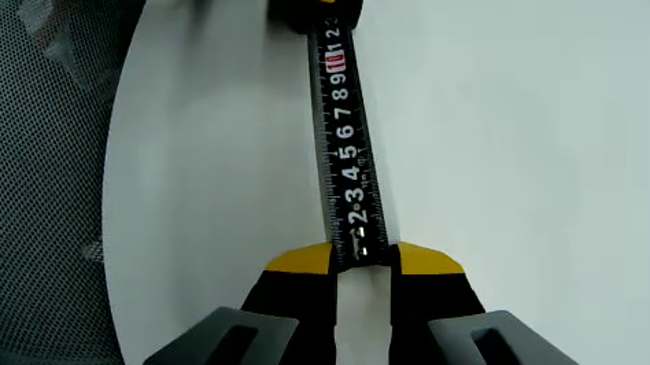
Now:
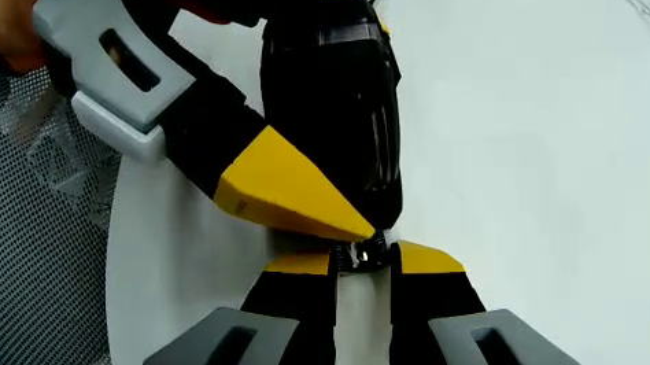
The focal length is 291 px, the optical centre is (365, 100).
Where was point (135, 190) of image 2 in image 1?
[152, 33]
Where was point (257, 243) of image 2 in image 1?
[252, 48]
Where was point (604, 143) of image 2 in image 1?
[549, 9]
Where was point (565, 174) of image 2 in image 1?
[508, 18]
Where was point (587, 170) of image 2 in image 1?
[530, 21]
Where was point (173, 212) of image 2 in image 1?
[185, 39]
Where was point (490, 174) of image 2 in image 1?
[441, 6]
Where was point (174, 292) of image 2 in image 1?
[175, 99]
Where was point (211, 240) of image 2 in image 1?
[215, 52]
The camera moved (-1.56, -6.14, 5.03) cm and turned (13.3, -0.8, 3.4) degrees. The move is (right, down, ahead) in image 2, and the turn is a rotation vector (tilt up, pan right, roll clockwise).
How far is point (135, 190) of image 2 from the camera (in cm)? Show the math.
In image 1: (152, 33)
Lens distortion: too large to triangulate
Depth ~ 14.6 cm
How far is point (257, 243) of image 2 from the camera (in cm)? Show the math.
In image 1: (252, 48)
Lens distortion: too large to triangulate
Depth ~ 12.9 cm
